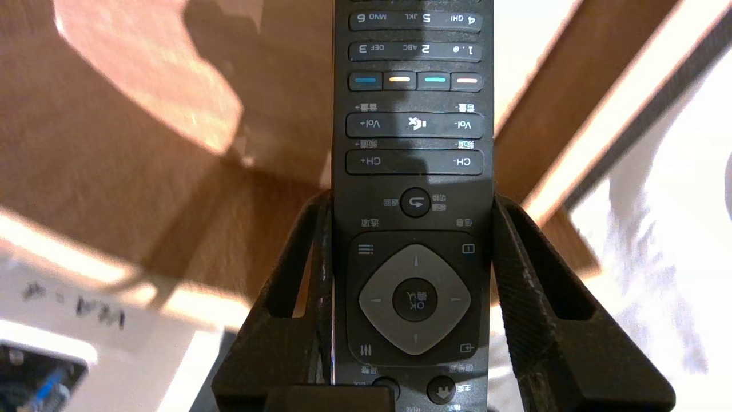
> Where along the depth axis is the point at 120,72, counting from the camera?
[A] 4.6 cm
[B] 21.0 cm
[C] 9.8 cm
[B]
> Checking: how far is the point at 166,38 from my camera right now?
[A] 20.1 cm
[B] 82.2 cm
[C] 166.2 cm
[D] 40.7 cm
[A]
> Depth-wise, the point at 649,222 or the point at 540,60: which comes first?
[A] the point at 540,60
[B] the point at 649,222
[A]
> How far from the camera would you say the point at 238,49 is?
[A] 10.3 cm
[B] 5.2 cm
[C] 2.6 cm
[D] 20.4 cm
[D]
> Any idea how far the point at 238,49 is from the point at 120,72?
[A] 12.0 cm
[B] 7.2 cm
[B]
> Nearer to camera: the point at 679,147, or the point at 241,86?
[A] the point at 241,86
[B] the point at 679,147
[A]
